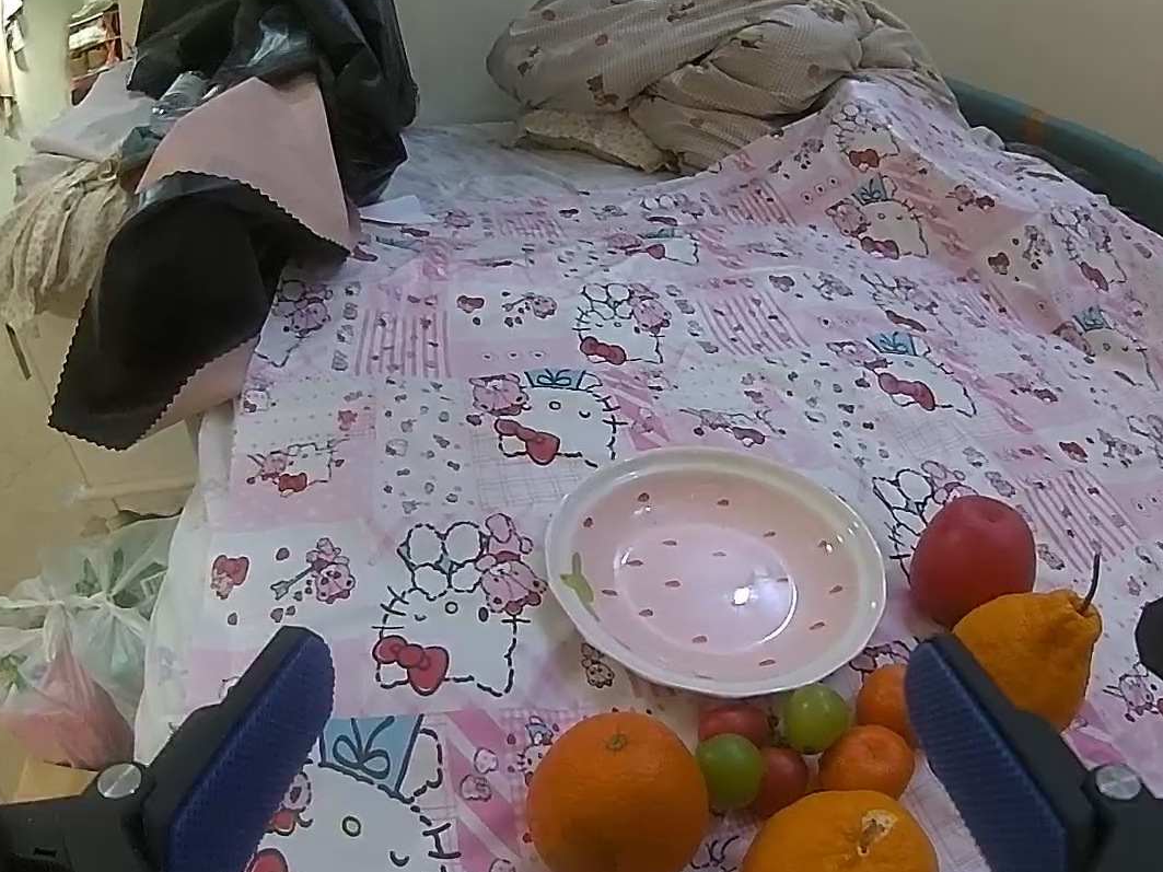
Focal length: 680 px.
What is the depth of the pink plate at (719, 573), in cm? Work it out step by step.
True span: about 20.0 cm
Opposite edges: (547, 533), (882, 608)
Apparent span = sqrt((882 - 547)^2 + (608 - 533)^2) = 343 px
Depth = focal length * true span / apparent span = 680 * 20.0 / 343 = 39.7 cm
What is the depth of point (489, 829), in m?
0.257
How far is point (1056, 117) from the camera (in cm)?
108.7
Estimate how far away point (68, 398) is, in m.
0.456
